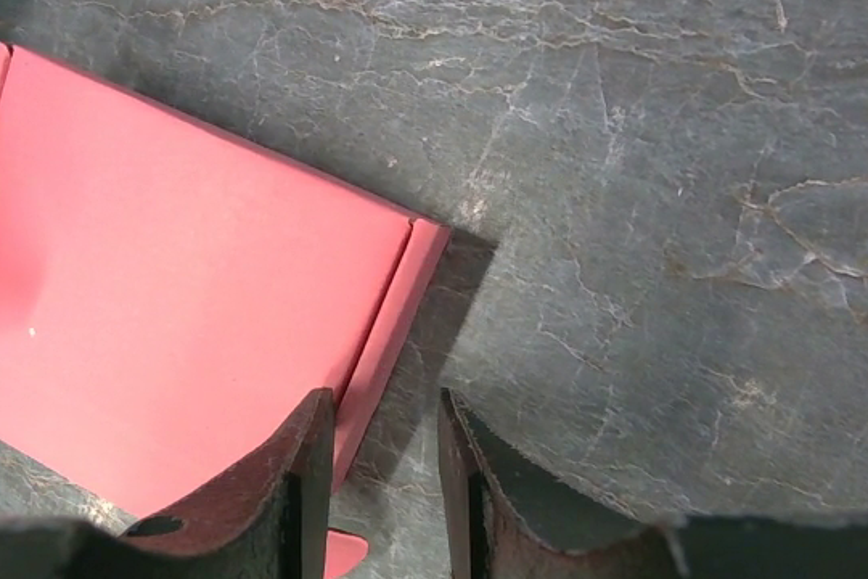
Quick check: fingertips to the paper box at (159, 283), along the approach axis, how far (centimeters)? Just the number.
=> 2.9
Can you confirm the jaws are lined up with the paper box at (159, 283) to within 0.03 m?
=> no
